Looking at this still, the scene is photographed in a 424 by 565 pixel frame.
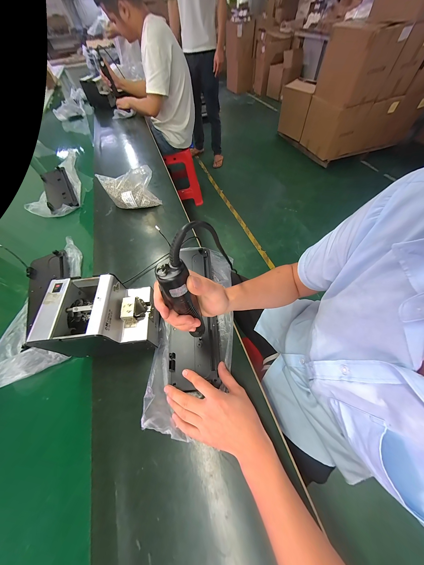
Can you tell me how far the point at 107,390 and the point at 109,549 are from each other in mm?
218

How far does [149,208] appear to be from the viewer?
0.70 meters

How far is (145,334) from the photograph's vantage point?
36.4 cm

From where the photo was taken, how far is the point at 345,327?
0.932 ft

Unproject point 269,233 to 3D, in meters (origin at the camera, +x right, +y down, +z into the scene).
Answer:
(0.483, -0.416, 1.509)

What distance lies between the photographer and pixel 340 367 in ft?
0.89

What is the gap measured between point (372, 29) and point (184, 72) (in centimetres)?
136.8

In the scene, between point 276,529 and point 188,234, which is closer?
point 276,529

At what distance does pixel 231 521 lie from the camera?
27.9 cm

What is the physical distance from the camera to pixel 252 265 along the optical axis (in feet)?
4.36

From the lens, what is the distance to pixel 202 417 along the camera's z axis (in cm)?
31.3

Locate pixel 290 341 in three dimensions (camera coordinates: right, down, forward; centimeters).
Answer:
(20.2, 15.2, 45.9)

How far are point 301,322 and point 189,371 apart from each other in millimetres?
310

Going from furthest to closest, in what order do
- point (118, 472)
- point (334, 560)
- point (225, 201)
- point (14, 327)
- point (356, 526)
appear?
1. point (225, 201)
2. point (356, 526)
3. point (14, 327)
4. point (118, 472)
5. point (334, 560)

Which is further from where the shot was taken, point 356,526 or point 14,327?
point 356,526

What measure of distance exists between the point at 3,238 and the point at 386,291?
1.24 meters

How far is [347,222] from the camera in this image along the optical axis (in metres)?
0.28

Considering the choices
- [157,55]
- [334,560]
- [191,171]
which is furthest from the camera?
[191,171]

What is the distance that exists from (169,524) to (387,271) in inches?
19.24

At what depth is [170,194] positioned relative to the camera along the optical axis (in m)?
0.71

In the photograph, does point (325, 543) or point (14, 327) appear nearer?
point (325, 543)

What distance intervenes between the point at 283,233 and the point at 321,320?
1.30m

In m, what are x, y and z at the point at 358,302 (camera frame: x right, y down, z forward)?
(0.213, 0.029, 0.260)
